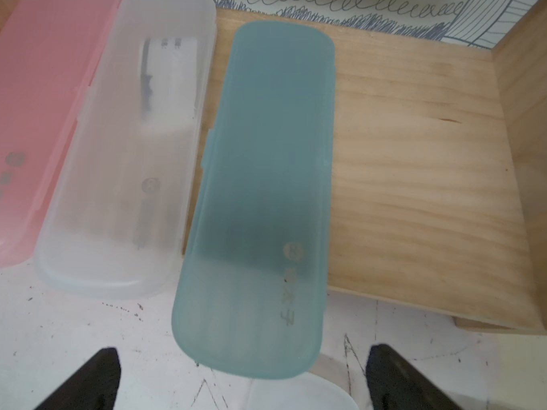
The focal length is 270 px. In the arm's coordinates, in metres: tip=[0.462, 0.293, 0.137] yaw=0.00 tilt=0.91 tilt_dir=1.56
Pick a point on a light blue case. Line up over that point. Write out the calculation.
Light blue case: at (250, 301)
Going straight down, the gripper lands at: (240, 358)
Offset right in the picture ≈ 0.005 m
Offset up in the picture ≈ 0.024 m
Picture right, in the arm's axes = (cos(yaw), sin(yaw)) = (cos(0.00), sin(0.00)) = (1.000, 0.000)
Picture up, in the arm's axes = (-sin(yaw), cos(yaw)) = (0.000, 1.000)
Move = offset right · picture right + offset up · picture up = 0.005 · (1.000, 0.000) + 0.024 · (0.000, 1.000) = (0.005, 0.024) m
Target = tip + move = (0.462, 0.293) + (0.005, 0.024) = (0.467, 0.317) m
Distance to move = √(0.005² + 0.024²) = 0.025 m
Lined up before the move (within 0.02 m)? 0.025 ≥ 0.02, so no
